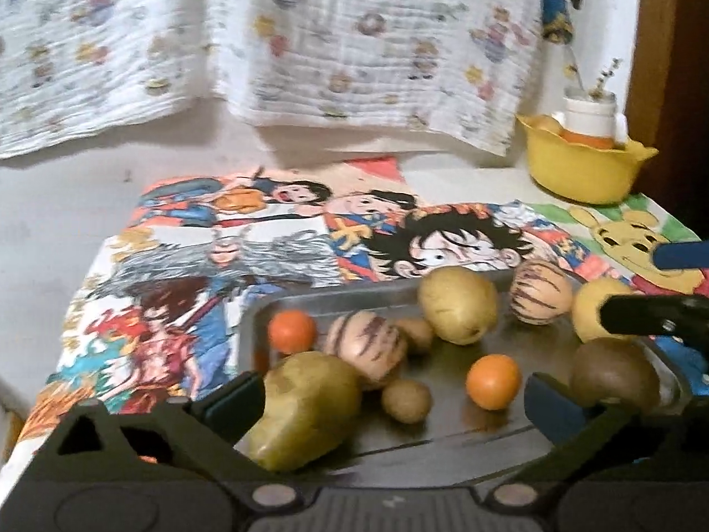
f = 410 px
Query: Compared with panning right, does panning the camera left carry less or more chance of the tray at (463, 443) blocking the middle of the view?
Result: less
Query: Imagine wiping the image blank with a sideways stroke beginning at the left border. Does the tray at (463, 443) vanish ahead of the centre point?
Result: no
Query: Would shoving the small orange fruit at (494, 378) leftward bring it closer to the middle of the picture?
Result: yes
